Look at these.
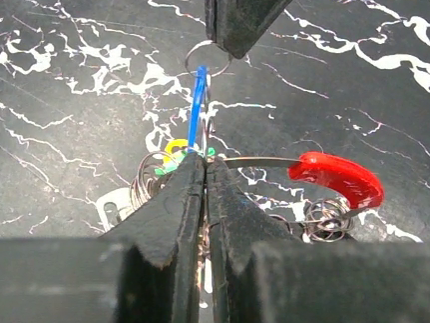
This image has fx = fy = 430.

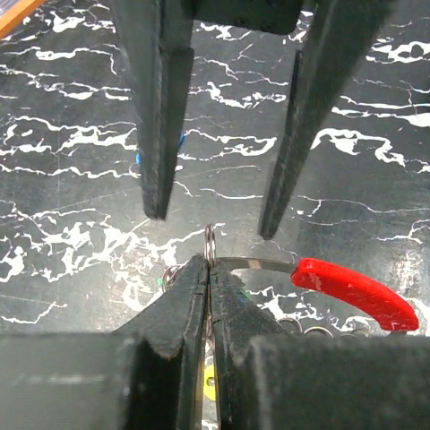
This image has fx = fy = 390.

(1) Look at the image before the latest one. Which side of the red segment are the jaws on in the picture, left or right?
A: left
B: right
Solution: A: left
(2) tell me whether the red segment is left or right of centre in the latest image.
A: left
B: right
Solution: B: right
